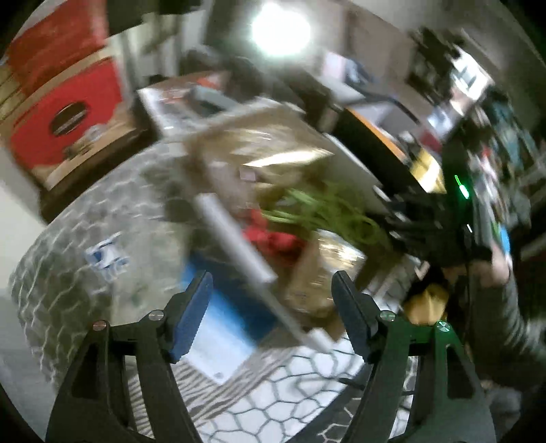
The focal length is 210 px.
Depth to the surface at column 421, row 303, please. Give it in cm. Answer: around 70.0 cm
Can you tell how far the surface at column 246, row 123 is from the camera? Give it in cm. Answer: around 23.7 cm
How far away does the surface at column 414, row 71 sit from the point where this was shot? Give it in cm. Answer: around 143.7 cm
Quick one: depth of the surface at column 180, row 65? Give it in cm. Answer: around 69.6 cm
